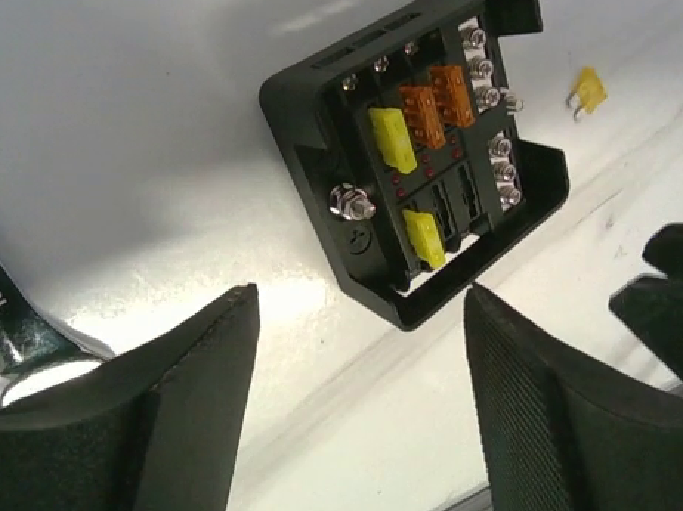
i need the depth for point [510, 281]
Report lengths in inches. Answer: 10.3
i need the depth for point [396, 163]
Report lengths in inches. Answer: 6.4
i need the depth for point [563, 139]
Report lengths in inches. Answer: 10.0
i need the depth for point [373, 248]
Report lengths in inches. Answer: 7.5
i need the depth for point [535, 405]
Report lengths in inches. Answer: 3.4
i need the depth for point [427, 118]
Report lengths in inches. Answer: 6.4
